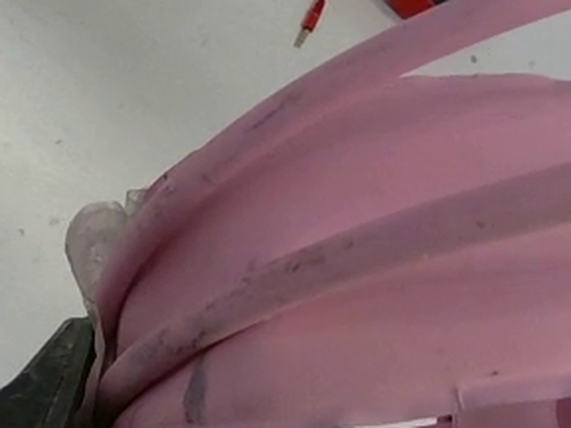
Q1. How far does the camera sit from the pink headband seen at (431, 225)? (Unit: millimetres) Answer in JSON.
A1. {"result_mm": 87}

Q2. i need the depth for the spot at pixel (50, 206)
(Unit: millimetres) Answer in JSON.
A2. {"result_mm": 424}

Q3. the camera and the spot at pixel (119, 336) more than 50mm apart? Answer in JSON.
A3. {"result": true}

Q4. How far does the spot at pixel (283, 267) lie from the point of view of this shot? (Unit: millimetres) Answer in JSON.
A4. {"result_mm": 90}

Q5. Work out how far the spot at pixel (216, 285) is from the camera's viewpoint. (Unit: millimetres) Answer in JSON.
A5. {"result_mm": 94}

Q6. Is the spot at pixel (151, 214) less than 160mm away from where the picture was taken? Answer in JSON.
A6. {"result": true}

